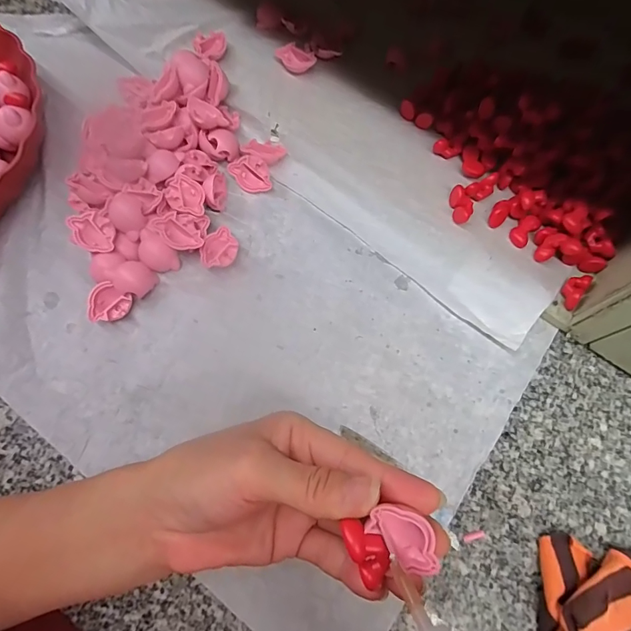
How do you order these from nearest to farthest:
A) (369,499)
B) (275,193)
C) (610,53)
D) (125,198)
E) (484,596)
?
1. (369,499)
2. (484,596)
3. (125,198)
4. (275,193)
5. (610,53)

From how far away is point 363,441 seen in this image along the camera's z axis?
29.4cm

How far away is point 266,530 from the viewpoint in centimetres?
20.0

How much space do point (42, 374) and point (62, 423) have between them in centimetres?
4.1

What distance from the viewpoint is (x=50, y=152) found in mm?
350

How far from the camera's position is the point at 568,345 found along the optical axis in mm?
328

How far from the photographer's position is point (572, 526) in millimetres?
284

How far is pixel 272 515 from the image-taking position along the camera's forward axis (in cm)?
20.4

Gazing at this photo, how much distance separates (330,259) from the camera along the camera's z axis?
33.0 cm

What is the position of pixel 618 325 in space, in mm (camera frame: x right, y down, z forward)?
(213, 7, 289)

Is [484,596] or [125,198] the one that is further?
[125,198]

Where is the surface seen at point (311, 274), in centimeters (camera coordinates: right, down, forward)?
(-0.3, -3.2, 32.4)

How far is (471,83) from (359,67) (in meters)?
0.104

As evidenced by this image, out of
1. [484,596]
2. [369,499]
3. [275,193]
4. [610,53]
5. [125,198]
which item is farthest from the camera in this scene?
[610,53]

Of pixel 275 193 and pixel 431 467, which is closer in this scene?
pixel 431 467

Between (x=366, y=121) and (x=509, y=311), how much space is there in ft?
0.678

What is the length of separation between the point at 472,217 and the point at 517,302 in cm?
7.8

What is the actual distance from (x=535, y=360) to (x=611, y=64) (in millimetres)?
311

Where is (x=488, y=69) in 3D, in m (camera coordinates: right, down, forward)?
(0.146, -0.208, 0.348)

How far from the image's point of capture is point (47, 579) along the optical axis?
0.634ft

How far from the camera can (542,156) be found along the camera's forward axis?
1.061 ft

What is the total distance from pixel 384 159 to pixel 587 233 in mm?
173

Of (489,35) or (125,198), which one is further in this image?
(489,35)
